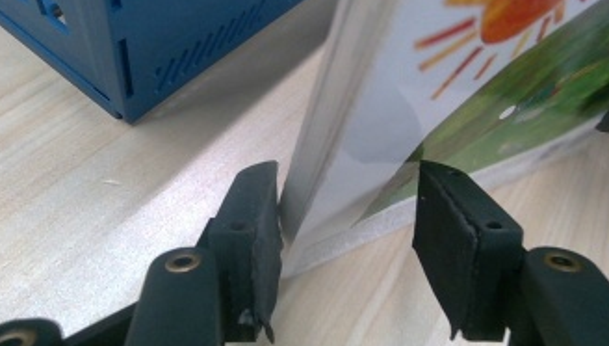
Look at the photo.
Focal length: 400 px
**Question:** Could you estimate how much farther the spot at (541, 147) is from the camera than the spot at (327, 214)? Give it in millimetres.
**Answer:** The range offset of the spot at (541, 147) beyond the spot at (327, 214) is 91 millimetres.

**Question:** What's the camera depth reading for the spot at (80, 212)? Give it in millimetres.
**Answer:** The distance from the camera to the spot at (80, 212) is 128 millimetres.

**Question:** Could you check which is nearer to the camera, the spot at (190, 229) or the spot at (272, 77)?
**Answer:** In this photo, of the spot at (190, 229) and the spot at (272, 77), the one closer to the camera is the spot at (190, 229).

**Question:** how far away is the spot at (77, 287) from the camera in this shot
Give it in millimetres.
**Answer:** From the viewpoint of this photo, the spot at (77, 287) is 118 millimetres away.

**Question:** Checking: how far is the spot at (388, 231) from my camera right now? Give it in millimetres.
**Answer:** The range from the camera to the spot at (388, 231) is 151 millimetres.

